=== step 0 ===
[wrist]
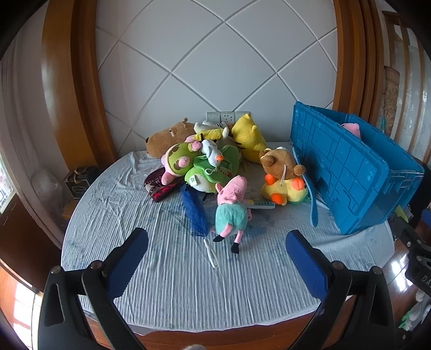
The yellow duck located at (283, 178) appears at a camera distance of 48.9 cm.
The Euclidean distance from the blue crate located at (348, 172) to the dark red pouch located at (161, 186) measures 64.6 cm.
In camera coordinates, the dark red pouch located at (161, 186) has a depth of 62.5 cm.
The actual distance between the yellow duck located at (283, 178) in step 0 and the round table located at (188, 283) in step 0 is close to 41.0 cm.
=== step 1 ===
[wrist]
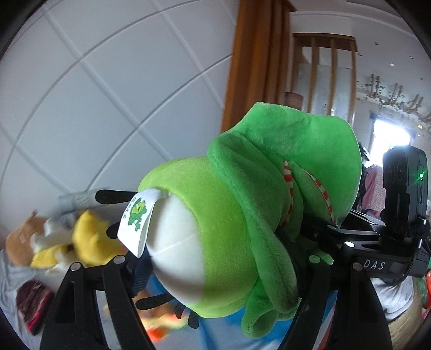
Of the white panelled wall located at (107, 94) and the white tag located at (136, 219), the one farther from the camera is the white panelled wall.
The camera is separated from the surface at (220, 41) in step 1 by 69.5 cm.
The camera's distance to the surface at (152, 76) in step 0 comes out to 73.1 cm.
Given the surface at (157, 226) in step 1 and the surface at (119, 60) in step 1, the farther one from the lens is the surface at (119, 60) in step 1.
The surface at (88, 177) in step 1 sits 55.7 cm from the camera.
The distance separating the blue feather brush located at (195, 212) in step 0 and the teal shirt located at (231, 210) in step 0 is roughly 12.3 cm.
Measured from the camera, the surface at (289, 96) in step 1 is 111.0 cm away.
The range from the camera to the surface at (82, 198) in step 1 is 55.5 cm.
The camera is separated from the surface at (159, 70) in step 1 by 58.5 cm.
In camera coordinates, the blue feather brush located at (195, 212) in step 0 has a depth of 50.3 cm.
